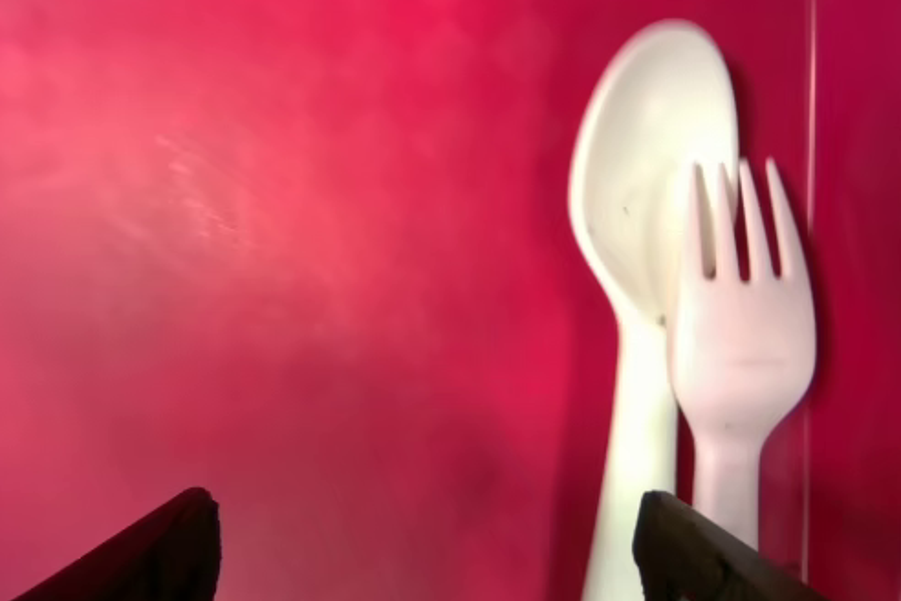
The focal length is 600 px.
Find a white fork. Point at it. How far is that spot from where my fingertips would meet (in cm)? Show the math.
Where the fingertips would meet: pixel (425, 518), depth ≈ 9.5 cm
White fork: pixel (738, 321), depth ≈ 11.6 cm
Forward = object depth - fingertip depth = 11.6 - 9.5 = 2.1 cm
Right of the fingertips ≈ 6.1 cm
Down from the fingertips ≈ -3.1 cm
Distance = √(forward² + right² + down²) = √(2.1² + 6.1² + (-3.1)²) = 7.2 cm
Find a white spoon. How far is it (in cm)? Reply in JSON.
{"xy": [662, 112], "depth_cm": 11.7}
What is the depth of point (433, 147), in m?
0.137
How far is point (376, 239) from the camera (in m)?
0.141
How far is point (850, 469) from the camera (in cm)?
11.9
